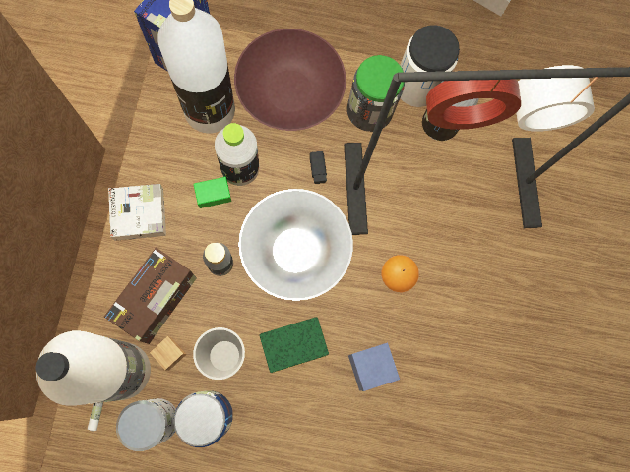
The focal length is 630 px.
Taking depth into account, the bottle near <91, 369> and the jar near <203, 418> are 195 mm apart.
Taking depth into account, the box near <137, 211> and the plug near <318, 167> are 304 mm apart.
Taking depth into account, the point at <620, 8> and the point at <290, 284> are 1817 mm apart.
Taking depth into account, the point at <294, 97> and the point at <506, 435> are 656 mm apart.
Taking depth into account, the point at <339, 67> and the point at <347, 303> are 400 mm apart.
